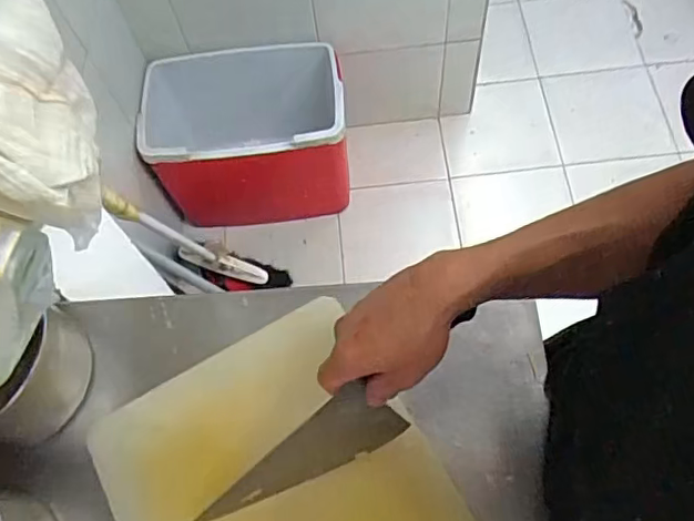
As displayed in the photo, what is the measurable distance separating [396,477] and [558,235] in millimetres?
249

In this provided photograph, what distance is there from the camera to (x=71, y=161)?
0.393m

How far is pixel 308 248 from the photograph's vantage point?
5.391 feet

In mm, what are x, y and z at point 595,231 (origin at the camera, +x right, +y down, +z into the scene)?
(171, -20, 428)

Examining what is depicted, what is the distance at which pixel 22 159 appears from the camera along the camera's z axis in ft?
1.197

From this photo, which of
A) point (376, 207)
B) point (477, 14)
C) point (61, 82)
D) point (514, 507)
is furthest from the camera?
point (376, 207)

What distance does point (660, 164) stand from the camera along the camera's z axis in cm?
168.4

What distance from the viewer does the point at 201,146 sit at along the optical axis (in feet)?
5.497

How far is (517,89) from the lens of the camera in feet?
5.744

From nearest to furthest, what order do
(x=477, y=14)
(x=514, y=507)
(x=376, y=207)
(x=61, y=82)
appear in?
(x=61, y=82), (x=514, y=507), (x=477, y=14), (x=376, y=207)

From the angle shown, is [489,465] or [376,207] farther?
[376,207]

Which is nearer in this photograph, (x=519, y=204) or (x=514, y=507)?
(x=514, y=507)

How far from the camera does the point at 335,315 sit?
593 mm

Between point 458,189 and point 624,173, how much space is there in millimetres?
457

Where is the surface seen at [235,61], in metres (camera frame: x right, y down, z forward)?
(-0.263, -0.470, 1.474)

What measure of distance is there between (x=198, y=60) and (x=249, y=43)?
13.5cm

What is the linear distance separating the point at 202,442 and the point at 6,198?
271 millimetres

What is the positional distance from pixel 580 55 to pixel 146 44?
119.4 cm

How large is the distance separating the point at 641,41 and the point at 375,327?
174.6cm

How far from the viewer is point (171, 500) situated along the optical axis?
0.519 metres

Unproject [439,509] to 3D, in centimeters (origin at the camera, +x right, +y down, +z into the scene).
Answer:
(7.8, 21.0, 52.6)

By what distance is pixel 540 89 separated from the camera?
68.97 inches

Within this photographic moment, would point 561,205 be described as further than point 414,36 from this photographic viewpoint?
Yes
